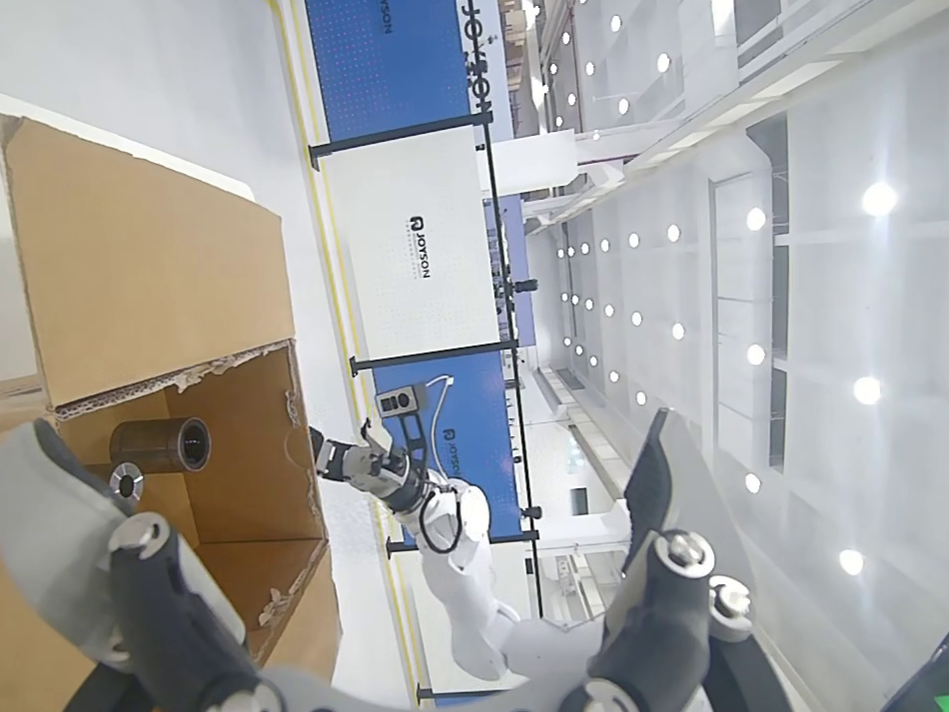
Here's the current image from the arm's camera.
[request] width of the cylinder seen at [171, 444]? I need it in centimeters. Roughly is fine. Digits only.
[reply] 5
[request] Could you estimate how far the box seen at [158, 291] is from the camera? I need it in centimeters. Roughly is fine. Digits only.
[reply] 26
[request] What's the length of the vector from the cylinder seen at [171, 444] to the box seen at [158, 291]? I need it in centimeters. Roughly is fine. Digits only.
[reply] 20
